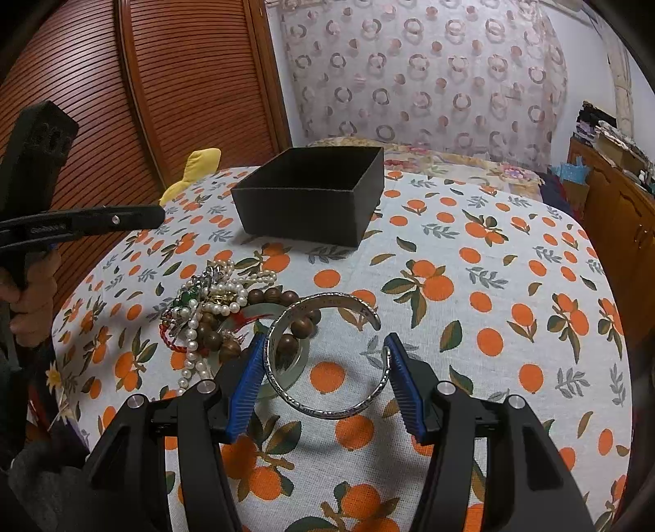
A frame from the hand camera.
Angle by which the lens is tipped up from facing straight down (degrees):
48
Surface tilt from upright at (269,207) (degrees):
1
